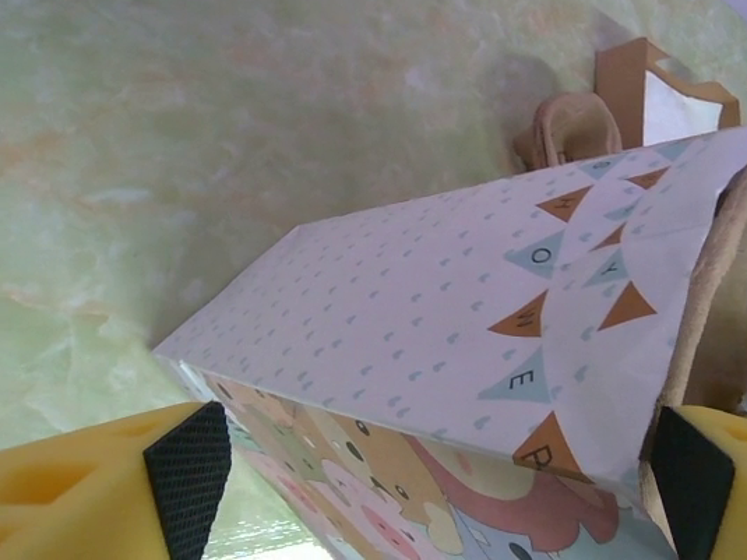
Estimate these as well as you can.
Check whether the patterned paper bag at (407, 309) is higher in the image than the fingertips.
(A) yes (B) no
(A) yes
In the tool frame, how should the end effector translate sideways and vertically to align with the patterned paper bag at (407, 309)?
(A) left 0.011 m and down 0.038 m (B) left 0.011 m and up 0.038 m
(A) left 0.011 m and down 0.038 m
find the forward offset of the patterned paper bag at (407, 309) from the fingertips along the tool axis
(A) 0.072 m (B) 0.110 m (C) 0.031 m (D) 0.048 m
(A) 0.072 m
